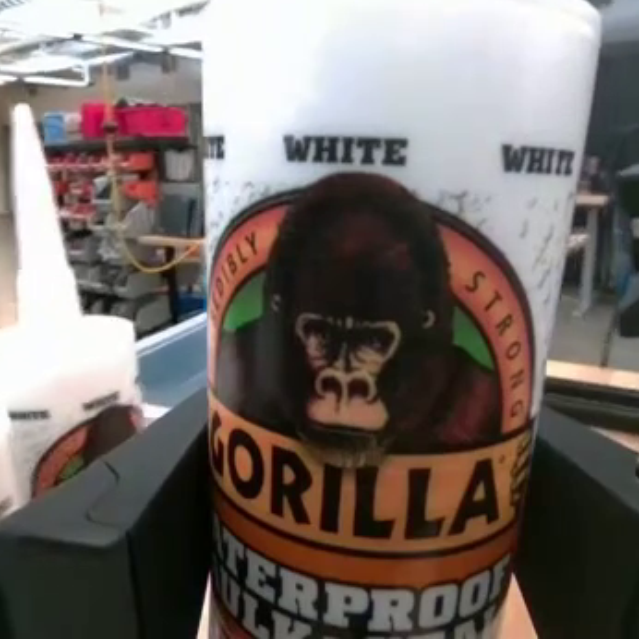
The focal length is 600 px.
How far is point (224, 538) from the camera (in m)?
0.08
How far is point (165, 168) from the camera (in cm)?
293.4
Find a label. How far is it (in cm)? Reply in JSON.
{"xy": [372, 327], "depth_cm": 6.0}
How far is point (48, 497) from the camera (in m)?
0.07
